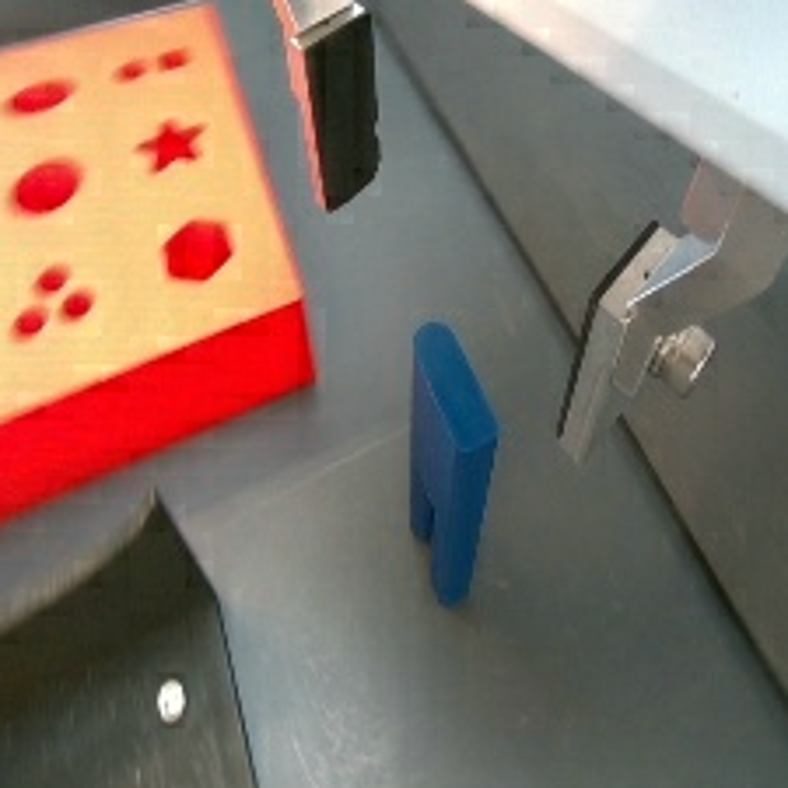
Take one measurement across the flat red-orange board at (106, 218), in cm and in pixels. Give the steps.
Real span ~ 23.1 cm
Edges: (68, 37), (156, 448)
Span in pixels = sqrt((156 - 68)**2 + (448 - 37)**2) = 420 px
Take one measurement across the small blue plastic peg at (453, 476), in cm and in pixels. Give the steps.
Real span ~ 10.0 cm
Edges: (453, 334), (453, 604)
Span in pixels = 604 - 334 = 270 px
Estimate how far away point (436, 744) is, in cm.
21.9
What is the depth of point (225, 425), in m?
0.284
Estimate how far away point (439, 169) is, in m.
0.381
